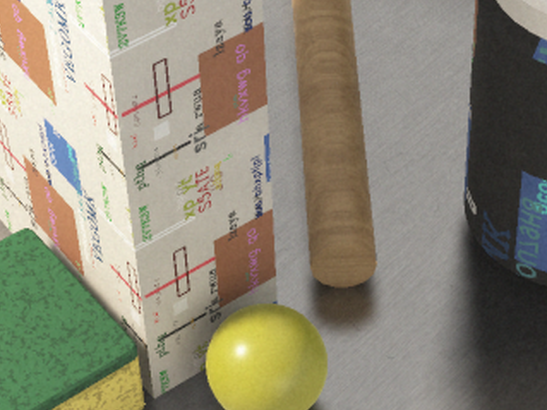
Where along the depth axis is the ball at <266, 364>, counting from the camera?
About 63.4cm

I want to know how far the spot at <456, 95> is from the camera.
About 77.5cm

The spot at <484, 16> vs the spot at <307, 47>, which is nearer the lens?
The spot at <484, 16>

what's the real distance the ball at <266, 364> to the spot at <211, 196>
About 6.1cm

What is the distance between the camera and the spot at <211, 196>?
About 62.1cm

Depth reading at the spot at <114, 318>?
About 66.8cm

